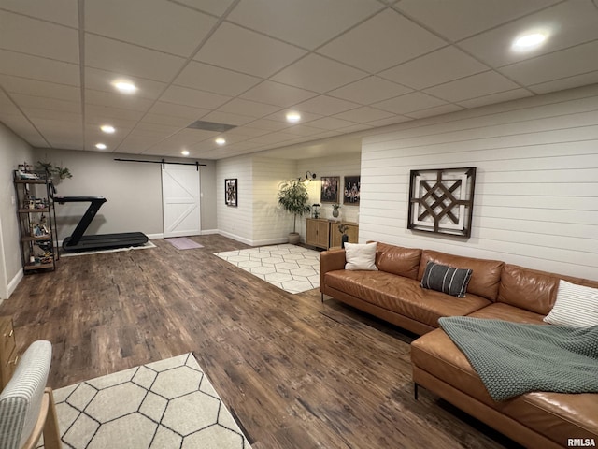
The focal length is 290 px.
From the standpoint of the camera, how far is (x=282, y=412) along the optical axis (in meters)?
2.06

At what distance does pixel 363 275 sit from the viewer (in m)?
3.68

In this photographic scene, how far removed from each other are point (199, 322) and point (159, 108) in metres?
2.55

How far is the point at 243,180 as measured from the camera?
7.97 m

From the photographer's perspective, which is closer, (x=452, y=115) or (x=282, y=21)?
(x=282, y=21)

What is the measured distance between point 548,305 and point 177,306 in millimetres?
4076

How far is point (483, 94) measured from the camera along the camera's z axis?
2789mm

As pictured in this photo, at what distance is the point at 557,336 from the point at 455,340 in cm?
80

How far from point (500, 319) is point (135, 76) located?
371cm

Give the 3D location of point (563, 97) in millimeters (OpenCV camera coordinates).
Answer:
(2463, -1177, 2676)

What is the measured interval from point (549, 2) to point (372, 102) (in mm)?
1712

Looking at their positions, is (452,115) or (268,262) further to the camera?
(268,262)

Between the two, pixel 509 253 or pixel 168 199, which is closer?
pixel 509 253

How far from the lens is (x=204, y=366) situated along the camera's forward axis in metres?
2.57

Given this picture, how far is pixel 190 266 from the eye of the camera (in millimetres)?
5766

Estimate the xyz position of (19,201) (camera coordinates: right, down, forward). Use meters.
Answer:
(-4.86, -0.40, 4.99)

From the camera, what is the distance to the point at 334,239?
6742mm

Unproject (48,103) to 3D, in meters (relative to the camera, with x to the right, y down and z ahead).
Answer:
(-2.75, -1.33, 3.15)

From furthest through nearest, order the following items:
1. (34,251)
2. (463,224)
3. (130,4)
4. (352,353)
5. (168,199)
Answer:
(168,199) > (34,251) > (463,224) > (352,353) > (130,4)

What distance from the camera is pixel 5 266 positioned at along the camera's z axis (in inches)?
157

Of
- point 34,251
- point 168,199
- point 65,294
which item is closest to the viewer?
point 65,294

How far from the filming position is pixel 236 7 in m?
1.48

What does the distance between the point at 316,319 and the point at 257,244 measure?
15.0 ft
